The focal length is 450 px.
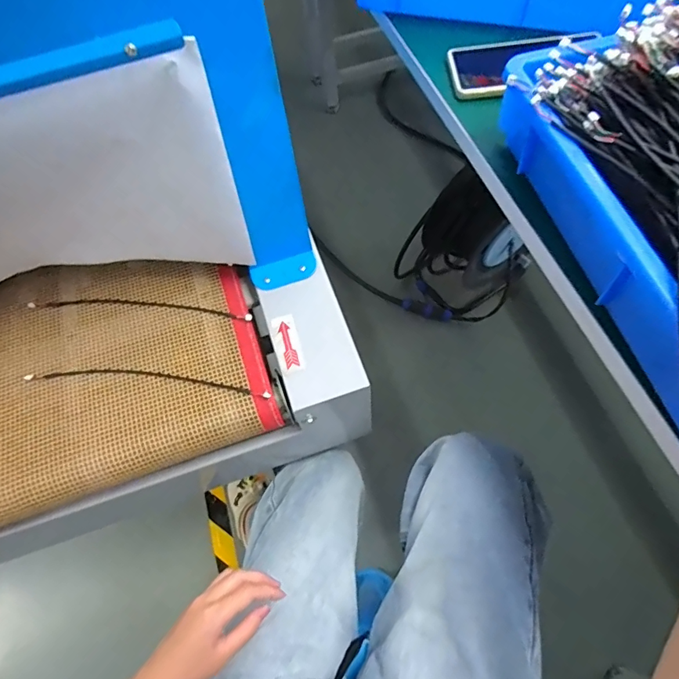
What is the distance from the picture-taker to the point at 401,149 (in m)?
1.376

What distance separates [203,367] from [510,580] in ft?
1.291

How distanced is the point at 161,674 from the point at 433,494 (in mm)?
320

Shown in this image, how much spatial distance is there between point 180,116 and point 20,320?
1.201 feet

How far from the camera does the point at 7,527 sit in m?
0.484

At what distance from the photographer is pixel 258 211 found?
18.34 inches

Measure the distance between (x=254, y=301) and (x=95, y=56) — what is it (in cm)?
30.4

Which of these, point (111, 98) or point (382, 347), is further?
point (382, 347)

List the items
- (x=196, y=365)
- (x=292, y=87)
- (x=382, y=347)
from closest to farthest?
(x=196, y=365) < (x=382, y=347) < (x=292, y=87)

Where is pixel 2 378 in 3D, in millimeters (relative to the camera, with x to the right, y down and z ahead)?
(-396, 46, 525)

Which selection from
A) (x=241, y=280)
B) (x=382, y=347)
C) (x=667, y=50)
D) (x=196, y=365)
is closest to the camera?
(x=667, y=50)

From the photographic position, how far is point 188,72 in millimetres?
328

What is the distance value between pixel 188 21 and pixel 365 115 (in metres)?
1.297

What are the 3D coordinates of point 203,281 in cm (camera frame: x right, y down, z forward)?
(-16.9, -7.2, 55.3)

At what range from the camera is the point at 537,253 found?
0.415m

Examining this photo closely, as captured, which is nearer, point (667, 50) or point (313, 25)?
point (667, 50)

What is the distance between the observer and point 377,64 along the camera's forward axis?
1.473 metres

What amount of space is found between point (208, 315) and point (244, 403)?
0.125 metres

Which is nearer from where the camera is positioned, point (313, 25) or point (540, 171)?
point (540, 171)

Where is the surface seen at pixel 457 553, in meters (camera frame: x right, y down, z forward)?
(0.123, 0.224, 0.466)

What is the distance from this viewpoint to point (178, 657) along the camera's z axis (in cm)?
38.1

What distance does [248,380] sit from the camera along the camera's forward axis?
0.486 meters

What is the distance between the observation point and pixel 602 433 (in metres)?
0.907
